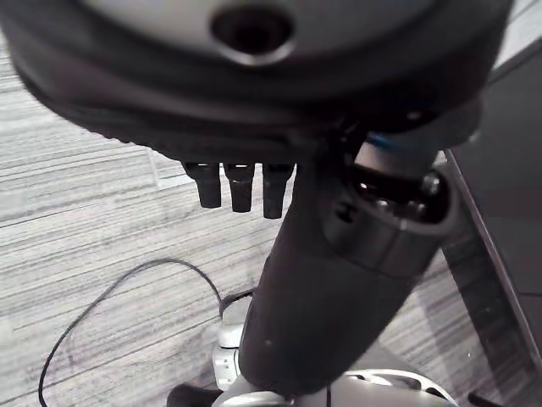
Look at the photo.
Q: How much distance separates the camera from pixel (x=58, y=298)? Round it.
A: Approximately 22 inches.
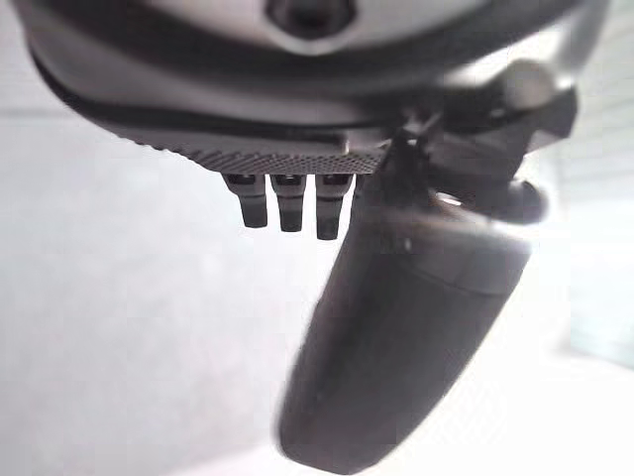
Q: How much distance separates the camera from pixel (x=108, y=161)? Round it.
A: Approximately 20 inches.
